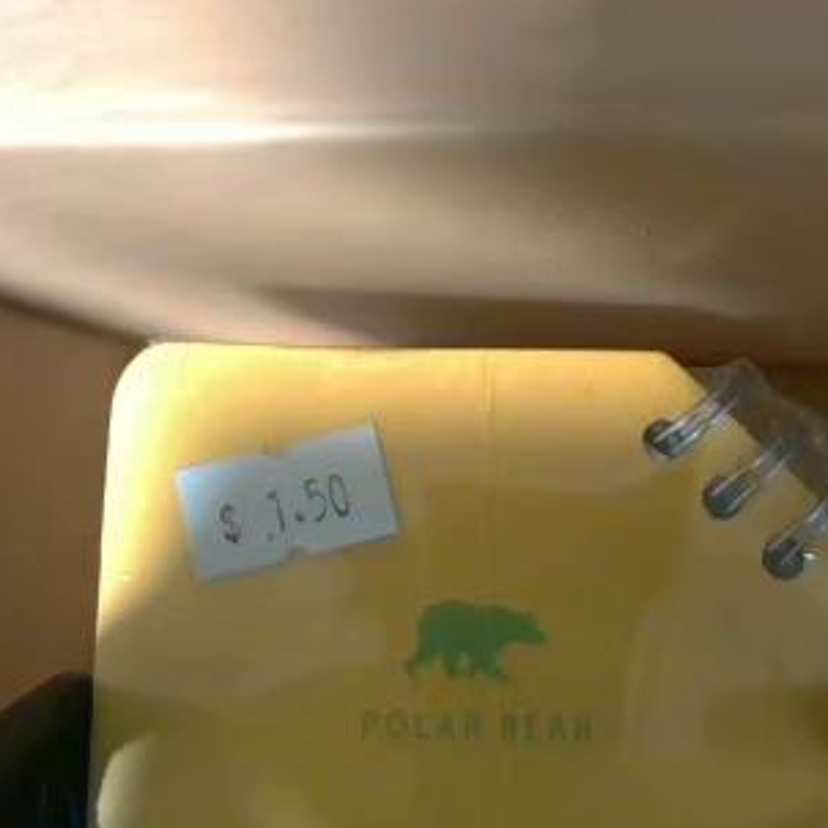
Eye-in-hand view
Which side of the image would the paper sticker move toward on its way to the green bear logo, the left or the right?
Right.
is the paper sticker left or right of the yellow notebook in this picture?
Left.
With the green bear logo as the fixed target, is the paper sticker moved down or up in the image?
Down.
